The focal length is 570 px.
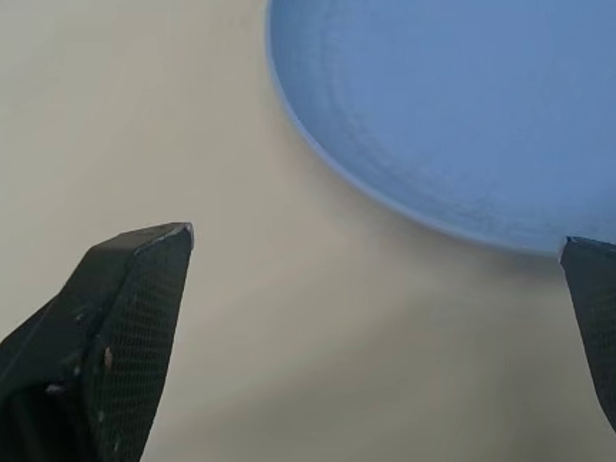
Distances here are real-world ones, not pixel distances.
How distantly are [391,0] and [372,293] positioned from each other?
0.12 meters

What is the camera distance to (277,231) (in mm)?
178

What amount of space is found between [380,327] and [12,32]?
24.0cm

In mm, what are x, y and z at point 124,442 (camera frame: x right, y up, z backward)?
(-24, -27, -74)

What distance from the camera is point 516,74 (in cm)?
17.8

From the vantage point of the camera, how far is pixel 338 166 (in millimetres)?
162

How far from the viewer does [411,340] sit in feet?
0.48

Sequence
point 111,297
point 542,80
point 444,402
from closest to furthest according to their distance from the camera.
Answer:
point 111,297 < point 444,402 < point 542,80

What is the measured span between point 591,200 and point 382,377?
7.6 centimetres

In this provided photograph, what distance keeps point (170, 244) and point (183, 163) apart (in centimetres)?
11.9

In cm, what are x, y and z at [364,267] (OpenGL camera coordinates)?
(1.6, -1.0, -16.3)

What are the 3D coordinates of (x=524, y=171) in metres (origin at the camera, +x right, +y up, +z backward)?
(0.064, 0.018, -0.163)

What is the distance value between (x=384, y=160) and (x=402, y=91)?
29mm

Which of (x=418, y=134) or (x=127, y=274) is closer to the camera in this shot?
(x=127, y=274)

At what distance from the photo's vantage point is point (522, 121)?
0.17 meters

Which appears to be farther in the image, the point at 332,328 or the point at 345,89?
the point at 345,89

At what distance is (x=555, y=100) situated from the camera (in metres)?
0.17

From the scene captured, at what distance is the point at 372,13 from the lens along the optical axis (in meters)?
0.21

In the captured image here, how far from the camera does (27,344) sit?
0.216 ft

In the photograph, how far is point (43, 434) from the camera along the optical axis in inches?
2.49

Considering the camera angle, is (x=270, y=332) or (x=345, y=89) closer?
(x=270, y=332)

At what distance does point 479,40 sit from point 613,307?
0.13 metres

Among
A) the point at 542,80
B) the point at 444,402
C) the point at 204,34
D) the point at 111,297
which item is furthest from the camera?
the point at 204,34
